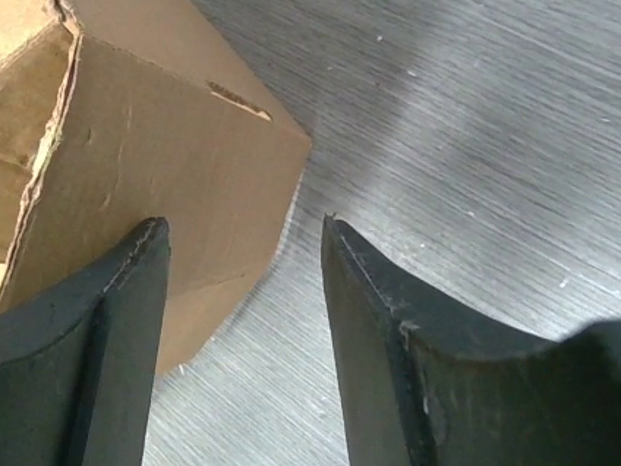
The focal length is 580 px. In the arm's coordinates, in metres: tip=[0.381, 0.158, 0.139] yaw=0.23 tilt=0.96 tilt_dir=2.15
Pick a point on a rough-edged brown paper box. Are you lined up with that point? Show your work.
Rough-edged brown paper box: pixel (10, 91)
Going straight down, the gripper lands at: (364, 199)
Gap right in the picture ≈ -0.018 m
Gap up in the picture ≈ 0.030 m
Picture right, in the arm's axes = (cos(yaw), sin(yaw)) = (cos(0.23), sin(0.23)) = (0.974, 0.228)
Picture up, in the arm's axes = (-sin(yaw), cos(yaw)) = (-0.228, 0.974)
Move = gap right × picture right + gap up × picture up = -0.018 × (0.974, 0.228) + 0.030 × (-0.228, 0.974) = (-0.024, 0.025) m
Goal = tip + move = (0.381, 0.158) + (-0.024, 0.025) = (0.357, 0.183) m
Distance to move = √((-0.024)² + 0.025²) = 0.035 m
Lined up (within 0.02 m)? 0.035 ≥ 0.02, so no
